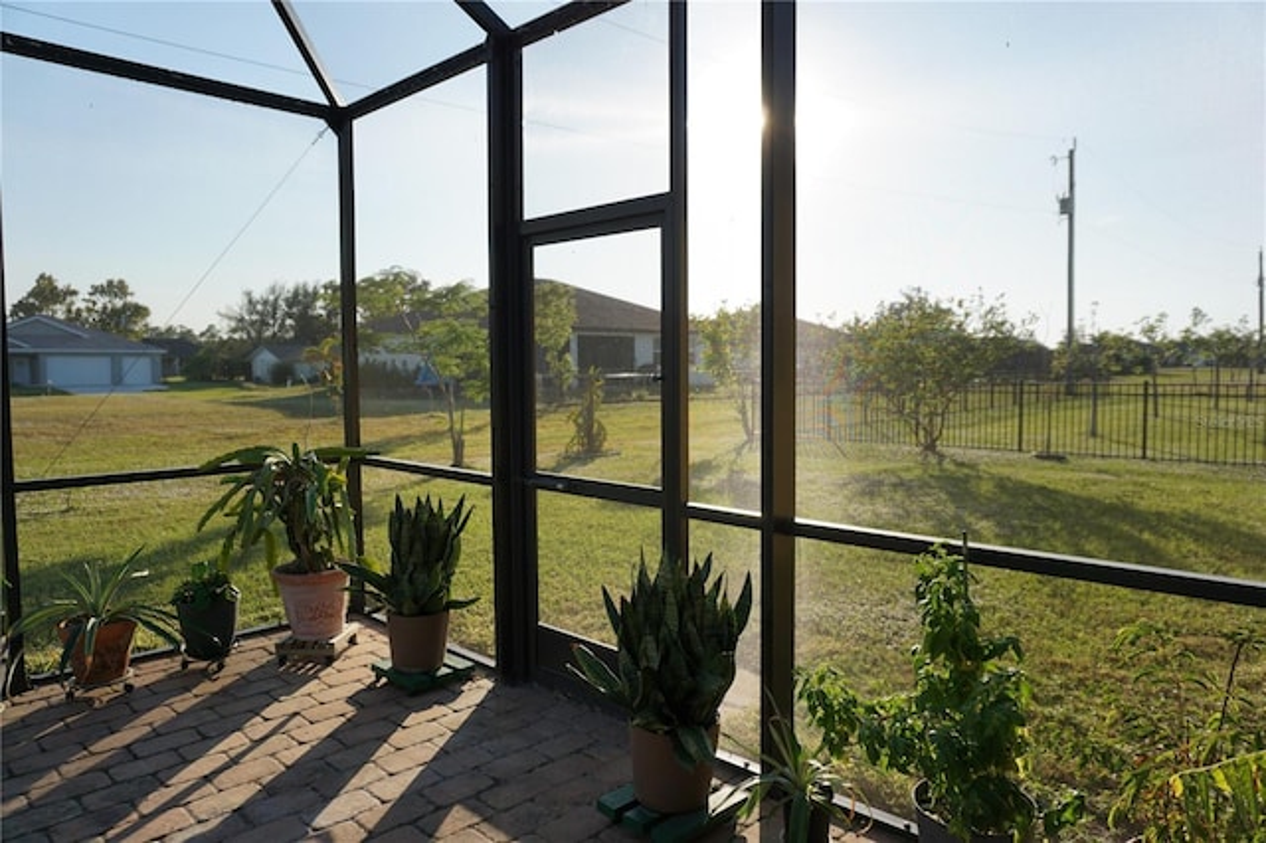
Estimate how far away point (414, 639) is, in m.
3.852
